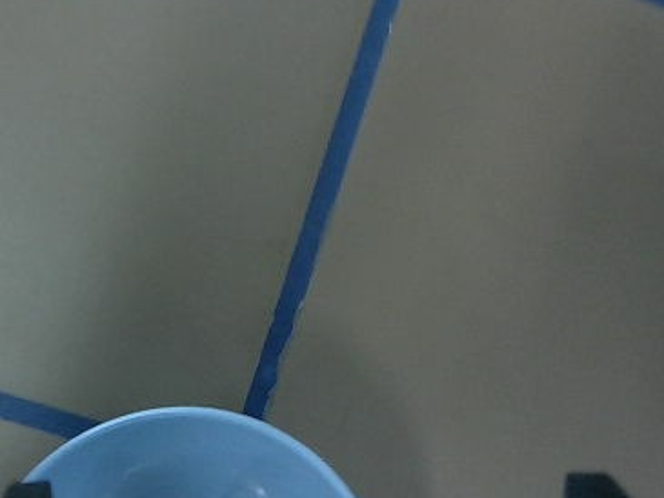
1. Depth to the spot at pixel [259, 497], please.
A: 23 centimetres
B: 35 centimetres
B
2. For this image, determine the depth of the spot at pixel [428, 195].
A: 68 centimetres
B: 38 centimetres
B
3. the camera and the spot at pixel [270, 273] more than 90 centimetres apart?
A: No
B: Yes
A
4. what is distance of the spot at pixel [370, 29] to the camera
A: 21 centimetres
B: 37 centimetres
B
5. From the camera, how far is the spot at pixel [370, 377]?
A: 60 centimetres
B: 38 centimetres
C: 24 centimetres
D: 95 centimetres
B
